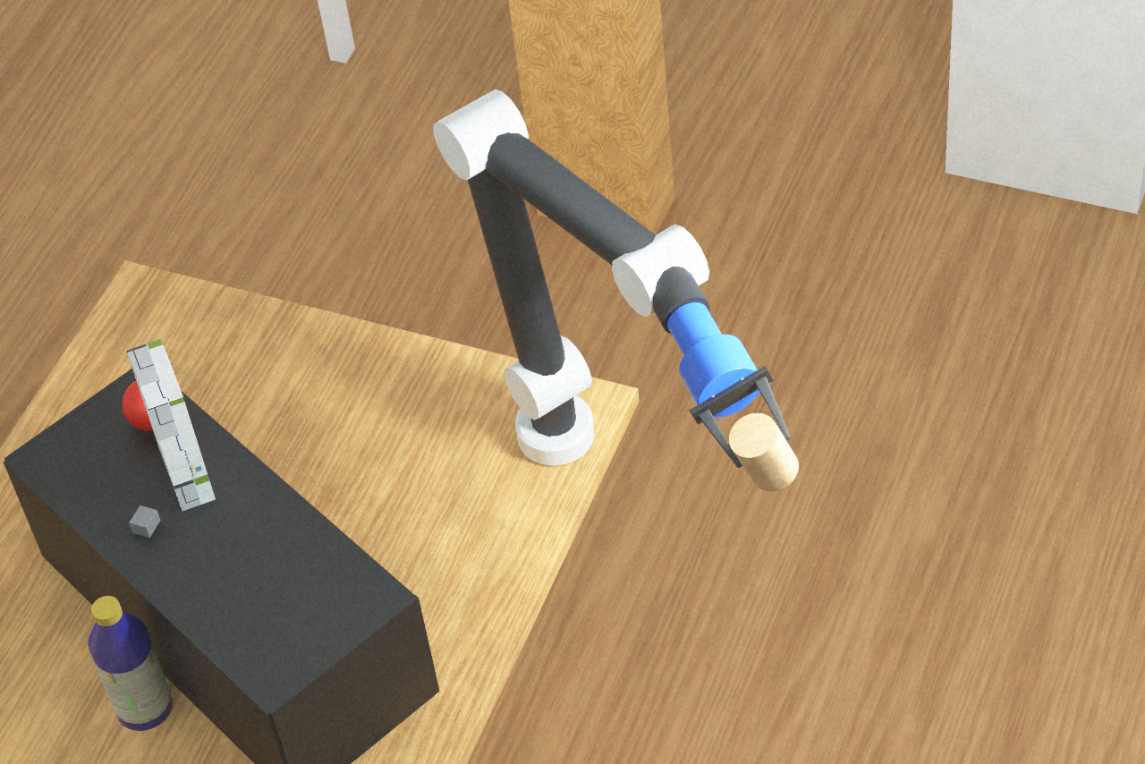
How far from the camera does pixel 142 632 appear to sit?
267.4 cm

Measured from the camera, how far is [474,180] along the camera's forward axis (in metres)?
2.69

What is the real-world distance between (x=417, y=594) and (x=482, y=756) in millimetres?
724

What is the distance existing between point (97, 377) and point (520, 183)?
0.73 meters

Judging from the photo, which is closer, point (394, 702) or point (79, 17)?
point (394, 702)

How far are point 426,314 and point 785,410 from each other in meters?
0.62

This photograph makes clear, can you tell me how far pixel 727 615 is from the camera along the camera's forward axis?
11.917 ft

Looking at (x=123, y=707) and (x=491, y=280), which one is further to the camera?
(x=491, y=280)

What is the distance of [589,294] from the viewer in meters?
4.06

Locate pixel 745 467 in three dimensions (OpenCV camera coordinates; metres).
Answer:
(0.170, 0.084, 2.458)

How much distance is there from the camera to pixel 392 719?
272.4 cm

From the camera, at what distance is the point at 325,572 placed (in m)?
2.66

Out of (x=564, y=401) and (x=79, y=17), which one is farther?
(x=79, y=17)

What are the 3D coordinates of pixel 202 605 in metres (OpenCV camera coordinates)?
(-0.391, 0.236, 2.643)

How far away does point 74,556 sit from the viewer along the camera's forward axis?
2.80 meters

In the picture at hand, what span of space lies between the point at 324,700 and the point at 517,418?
49.8 cm

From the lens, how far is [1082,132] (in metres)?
3.98
